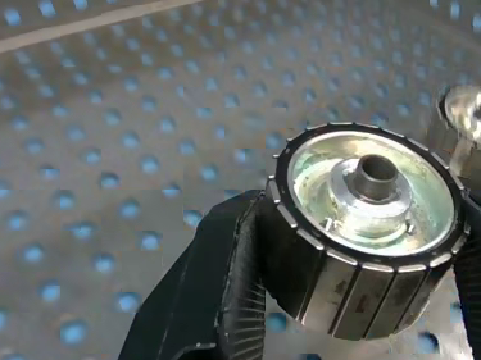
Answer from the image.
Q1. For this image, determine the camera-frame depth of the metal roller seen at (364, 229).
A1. I'd say 0.089 metres.

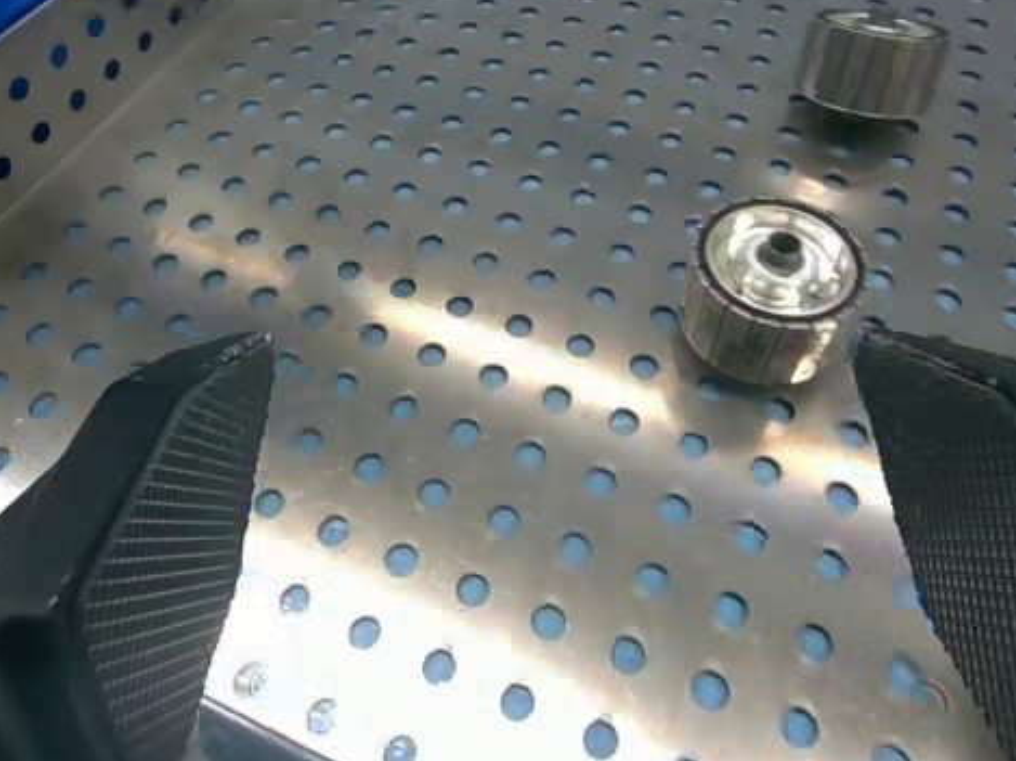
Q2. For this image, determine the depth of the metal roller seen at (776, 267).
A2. I'd say 0.189 metres.

